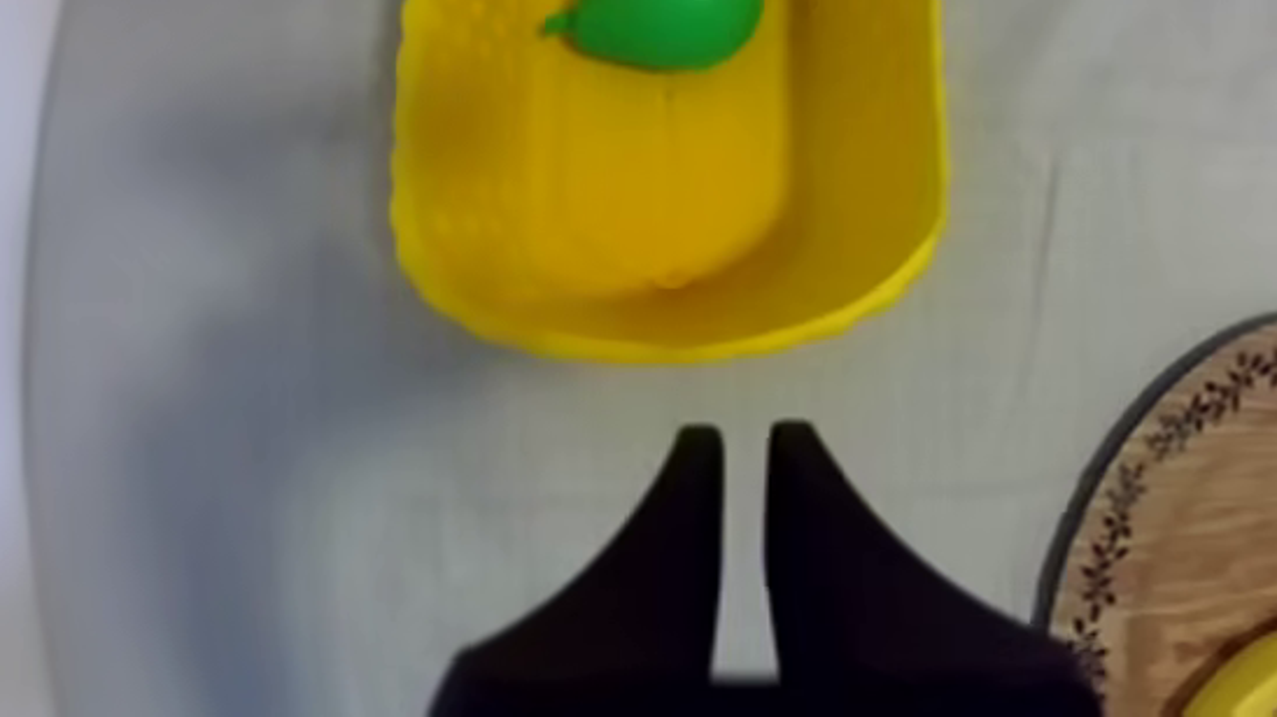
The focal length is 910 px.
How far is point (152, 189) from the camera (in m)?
0.390
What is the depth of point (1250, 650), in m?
0.396
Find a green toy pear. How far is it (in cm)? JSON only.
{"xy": [662, 17], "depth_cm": 34.7}
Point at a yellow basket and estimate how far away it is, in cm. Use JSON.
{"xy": [653, 217], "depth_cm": 40.3}
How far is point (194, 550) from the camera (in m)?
0.387
